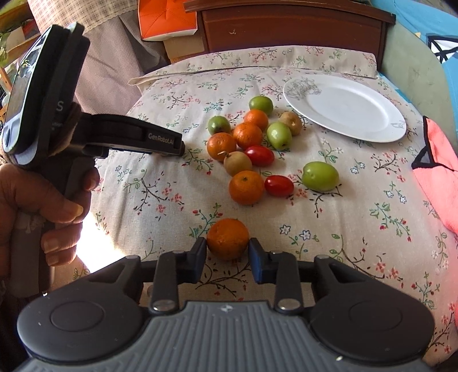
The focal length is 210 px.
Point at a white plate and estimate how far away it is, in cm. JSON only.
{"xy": [349, 112], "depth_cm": 26.2}
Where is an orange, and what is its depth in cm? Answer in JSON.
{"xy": [228, 238], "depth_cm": 13.4}
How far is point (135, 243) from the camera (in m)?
0.191
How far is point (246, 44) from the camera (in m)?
0.400
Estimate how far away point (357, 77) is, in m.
0.356
